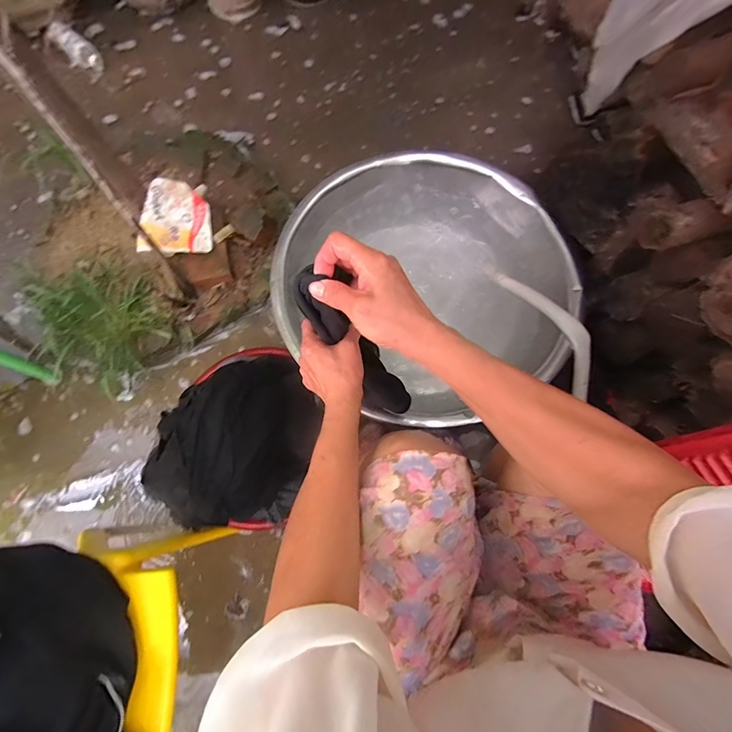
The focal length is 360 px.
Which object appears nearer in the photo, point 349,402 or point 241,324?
point 349,402

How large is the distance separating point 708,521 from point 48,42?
182.2 cm

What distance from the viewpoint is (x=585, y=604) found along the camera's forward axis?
36.1cm

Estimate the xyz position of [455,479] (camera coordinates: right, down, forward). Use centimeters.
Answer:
(8.8, 11.1, 35.0)

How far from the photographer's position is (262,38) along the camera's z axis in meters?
1.124

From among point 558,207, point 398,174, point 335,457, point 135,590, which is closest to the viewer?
point 335,457

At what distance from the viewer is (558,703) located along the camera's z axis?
204 mm

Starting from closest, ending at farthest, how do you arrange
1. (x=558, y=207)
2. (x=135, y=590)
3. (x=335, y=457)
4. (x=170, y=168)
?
(x=335, y=457) < (x=135, y=590) < (x=558, y=207) < (x=170, y=168)

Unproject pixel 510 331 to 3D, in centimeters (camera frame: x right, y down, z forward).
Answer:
(32.7, -7.9, 81.0)

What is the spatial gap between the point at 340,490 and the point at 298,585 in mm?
87

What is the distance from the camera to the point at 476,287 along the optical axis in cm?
83.7

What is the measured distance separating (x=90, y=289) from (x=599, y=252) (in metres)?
1.062

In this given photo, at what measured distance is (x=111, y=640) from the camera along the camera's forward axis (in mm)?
460

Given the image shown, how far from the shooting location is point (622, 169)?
597 millimetres

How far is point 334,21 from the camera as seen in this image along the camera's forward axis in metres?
1.165

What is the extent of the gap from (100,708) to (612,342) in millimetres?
973

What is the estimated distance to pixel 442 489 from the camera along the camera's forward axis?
340 mm

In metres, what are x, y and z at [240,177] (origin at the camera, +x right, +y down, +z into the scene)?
(-0.344, -0.514, 0.975)

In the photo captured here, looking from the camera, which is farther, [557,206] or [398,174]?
[398,174]

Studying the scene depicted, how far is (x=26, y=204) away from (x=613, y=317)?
1513mm

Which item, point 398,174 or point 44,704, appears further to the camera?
point 398,174

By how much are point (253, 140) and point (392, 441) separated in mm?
1052

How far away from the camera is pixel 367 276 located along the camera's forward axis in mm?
297
